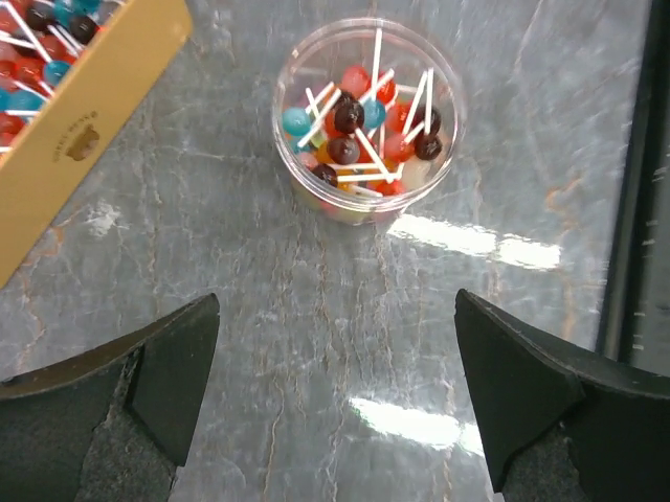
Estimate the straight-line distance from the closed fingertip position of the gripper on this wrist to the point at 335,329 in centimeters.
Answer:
7.2

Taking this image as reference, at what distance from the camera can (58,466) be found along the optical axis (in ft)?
0.22

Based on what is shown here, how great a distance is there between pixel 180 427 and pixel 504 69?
247 millimetres

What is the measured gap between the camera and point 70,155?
0.20 metres

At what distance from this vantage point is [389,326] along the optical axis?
220mm

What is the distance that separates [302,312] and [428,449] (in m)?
0.10

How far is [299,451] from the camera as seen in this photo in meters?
0.21

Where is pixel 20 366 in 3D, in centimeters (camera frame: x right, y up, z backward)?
(-16.3, -5.8, -20.6)

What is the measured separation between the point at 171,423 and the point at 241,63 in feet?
0.65

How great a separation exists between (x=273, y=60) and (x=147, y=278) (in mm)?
140

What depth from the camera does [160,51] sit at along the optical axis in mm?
216

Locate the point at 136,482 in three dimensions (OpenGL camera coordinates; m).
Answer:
(-0.045, -0.051, -0.090)

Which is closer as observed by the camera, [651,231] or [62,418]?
[62,418]

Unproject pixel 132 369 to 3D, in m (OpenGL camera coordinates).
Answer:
(-0.045, -0.025, -0.088)

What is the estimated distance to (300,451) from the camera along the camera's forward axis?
0.21m

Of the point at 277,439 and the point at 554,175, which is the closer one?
the point at 277,439

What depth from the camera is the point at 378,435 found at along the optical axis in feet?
0.70

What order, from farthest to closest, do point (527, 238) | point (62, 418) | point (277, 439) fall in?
point (527, 238) → point (277, 439) → point (62, 418)

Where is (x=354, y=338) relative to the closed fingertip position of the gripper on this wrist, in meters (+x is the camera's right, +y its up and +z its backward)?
(0.009, -0.027, -0.069)

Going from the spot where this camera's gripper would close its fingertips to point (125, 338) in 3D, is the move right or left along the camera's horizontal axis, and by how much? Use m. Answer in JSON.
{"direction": "left", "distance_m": 0.052}

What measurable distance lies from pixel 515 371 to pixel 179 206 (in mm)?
185

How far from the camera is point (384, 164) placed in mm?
191

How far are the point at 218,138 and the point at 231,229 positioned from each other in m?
0.05

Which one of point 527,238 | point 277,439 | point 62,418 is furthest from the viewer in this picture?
point 527,238

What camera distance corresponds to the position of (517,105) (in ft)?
0.79

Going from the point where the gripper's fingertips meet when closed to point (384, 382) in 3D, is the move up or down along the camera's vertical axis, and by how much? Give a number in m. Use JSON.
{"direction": "down", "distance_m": 0.050}
